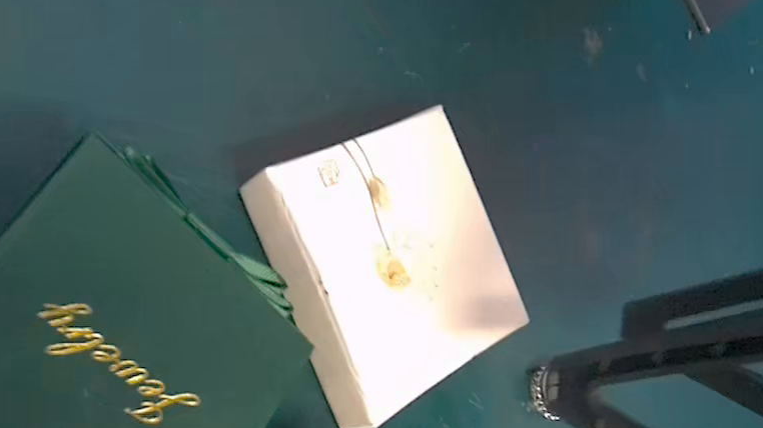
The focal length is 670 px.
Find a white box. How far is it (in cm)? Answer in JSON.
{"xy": [369, 215], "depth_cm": 22.8}
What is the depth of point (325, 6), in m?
0.262
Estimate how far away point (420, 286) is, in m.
0.234
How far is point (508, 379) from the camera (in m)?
0.279
